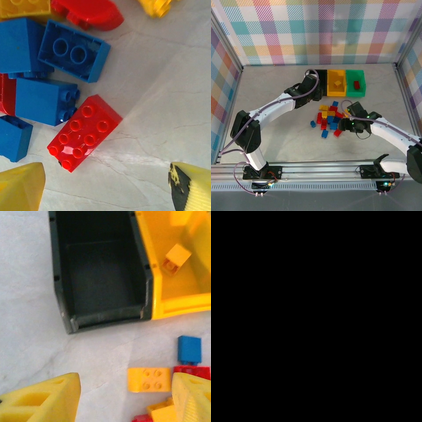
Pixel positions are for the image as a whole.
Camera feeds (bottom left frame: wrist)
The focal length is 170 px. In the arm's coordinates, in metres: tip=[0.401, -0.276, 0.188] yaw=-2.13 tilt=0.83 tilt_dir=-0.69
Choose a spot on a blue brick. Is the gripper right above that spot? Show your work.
Blue brick: at (189, 349)
Where the gripper would land: (109, 383)
Error right in the picture ≈ 0.118 m
Error up in the picture ≈ 0.047 m
Picture right, in the arm's axes = (cos(yaw), sin(yaw)) = (cos(-2.13), sin(-2.13)) = (-0.531, -0.848)
Picture up, in the arm's axes = (-sin(yaw), cos(yaw)) = (0.848, -0.531)
Move = error right · picture right + error up · picture up = 0.118 · (-0.531, -0.848) + 0.047 · (0.848, -0.531) = (-0.023, -0.125) m
Goal = tip + move = (0.401, -0.276) + (-0.023, -0.125) = (0.378, -0.401) m
Distance to move = √((-0.023)² + (-0.125)²) = 0.127 m
Lined up (within 0.02 m)? 0.127 ≥ 0.02, so no
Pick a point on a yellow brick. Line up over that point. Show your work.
Yellow brick: at (149, 379)
Where the gripper would land: (109, 383)
Error right in the picture ≈ 0.053 m
Error up in the picture ≈ 0.005 m
Picture right, in the arm's axes = (cos(yaw), sin(yaw)) = (cos(-2.13), sin(-2.13)) = (-0.531, -0.848)
Picture up, in the arm's axes = (-sin(yaw), cos(yaw)) = (0.848, -0.531)
Move = error right · picture right + error up · picture up = 0.053 · (-0.531, -0.848) + 0.005 · (0.848, -0.531) = (-0.024, -0.048) m
Goal = tip + move = (0.401, -0.276) + (-0.024, -0.048) = (0.377, -0.324) m
Distance to move = √((-0.024)² + (-0.048)²) = 0.054 m
Lined up to begin with (within 0.02 m)? 0.054 ≥ 0.02, so no
